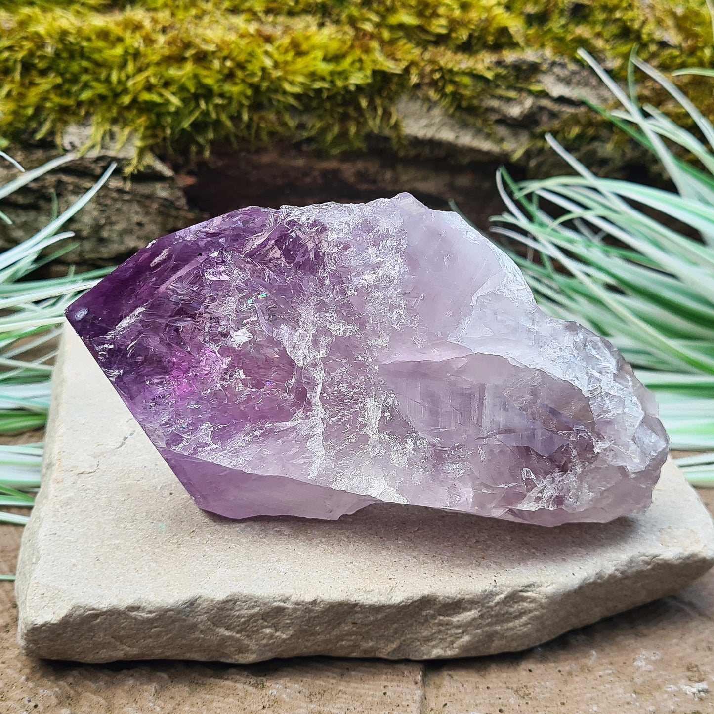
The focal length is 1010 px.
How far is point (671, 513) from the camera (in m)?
0.228
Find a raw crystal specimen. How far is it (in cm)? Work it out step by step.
Pixel: (367, 369)
Endpoints: (75, 305), (662, 438)
Apparent size = √((662 − 75)² + (438 − 305)²) = 602 px
Real size ≈ 12.0 cm
Depth = focal length × real size / apparent size = 1010 × 12.0 / 602 = 20.1 cm
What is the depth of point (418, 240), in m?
0.203
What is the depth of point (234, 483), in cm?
21.2
